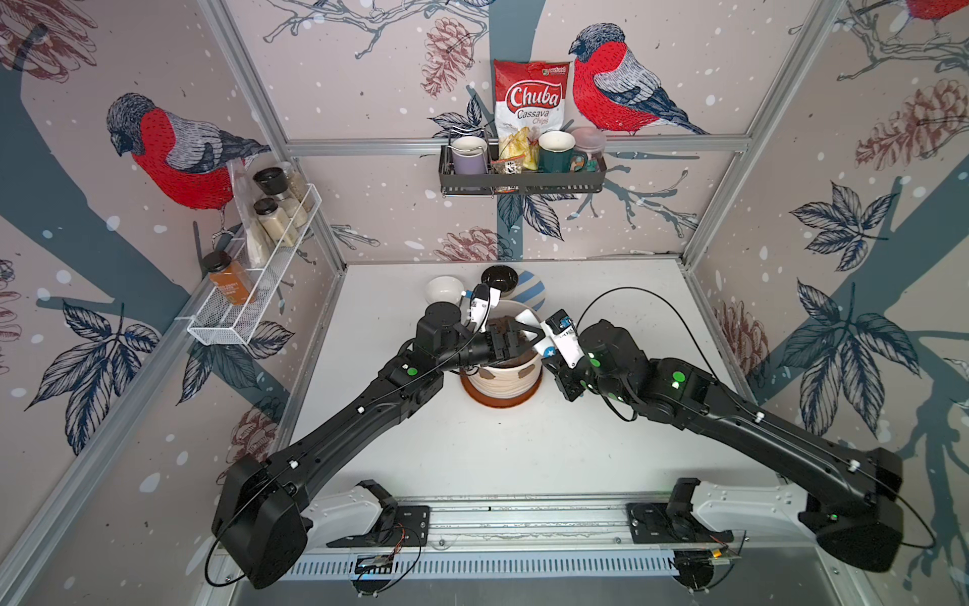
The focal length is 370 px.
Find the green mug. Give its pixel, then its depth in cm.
(555, 155), 83.3 cm
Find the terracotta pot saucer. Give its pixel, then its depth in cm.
(485, 400), 90.1 cm
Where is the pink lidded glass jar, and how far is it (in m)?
(594, 148), 0.851 m
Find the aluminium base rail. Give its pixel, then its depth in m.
(523, 522), 0.760 m
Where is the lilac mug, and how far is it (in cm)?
(469, 154), 81.7 cm
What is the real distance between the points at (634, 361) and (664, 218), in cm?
84.3
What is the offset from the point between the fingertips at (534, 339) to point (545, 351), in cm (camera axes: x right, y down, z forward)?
2.2, 2.3, -0.3
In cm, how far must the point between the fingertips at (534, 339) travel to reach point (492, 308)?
9.8
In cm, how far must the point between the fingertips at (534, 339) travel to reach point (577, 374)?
11.9
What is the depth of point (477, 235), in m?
1.217
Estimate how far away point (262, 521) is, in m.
0.388
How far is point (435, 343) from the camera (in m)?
0.558
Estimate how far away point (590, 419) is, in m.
0.898
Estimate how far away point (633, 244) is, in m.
1.258
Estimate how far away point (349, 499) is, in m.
0.590
